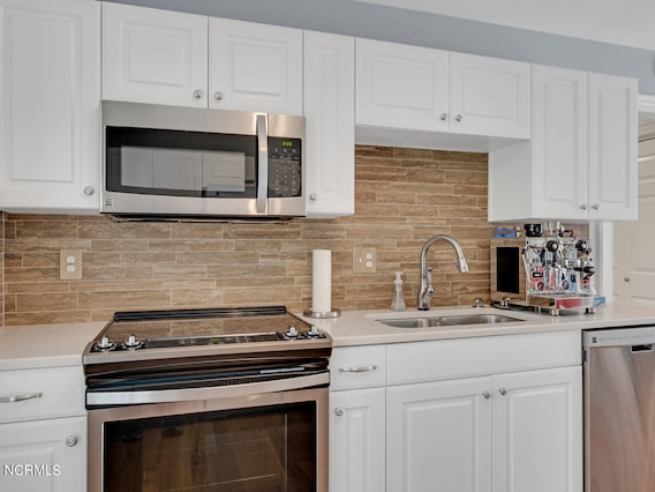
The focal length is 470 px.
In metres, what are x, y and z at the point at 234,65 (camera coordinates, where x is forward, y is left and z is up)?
(1.90, 0.38, 0.73)

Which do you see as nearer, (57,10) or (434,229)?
(57,10)

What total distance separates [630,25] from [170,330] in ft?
9.66

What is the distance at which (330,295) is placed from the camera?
2260mm

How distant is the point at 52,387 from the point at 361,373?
3.40 ft

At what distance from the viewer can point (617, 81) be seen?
251 cm

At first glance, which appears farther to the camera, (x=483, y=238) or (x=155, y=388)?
(x=483, y=238)

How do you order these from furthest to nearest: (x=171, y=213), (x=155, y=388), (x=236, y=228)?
1. (x=236, y=228)
2. (x=171, y=213)
3. (x=155, y=388)

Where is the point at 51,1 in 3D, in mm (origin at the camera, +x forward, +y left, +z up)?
(1719, 1012, 894)

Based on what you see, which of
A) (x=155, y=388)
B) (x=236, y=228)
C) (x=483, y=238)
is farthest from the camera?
(x=483, y=238)

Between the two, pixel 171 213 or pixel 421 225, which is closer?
pixel 171 213

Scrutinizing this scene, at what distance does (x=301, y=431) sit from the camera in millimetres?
1675

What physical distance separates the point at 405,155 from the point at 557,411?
144 centimetres

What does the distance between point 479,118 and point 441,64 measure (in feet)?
1.03

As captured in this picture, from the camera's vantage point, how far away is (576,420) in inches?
83.5

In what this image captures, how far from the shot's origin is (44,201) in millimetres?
1710

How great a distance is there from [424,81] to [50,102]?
1.55 m

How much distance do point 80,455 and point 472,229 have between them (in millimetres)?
2144

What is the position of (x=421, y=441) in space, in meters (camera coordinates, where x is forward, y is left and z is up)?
(1.86, -0.37, -0.77)

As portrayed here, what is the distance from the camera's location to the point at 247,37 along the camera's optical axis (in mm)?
1913

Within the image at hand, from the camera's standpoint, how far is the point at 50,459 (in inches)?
56.7

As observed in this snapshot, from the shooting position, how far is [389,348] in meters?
1.82

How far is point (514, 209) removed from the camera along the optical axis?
2504mm
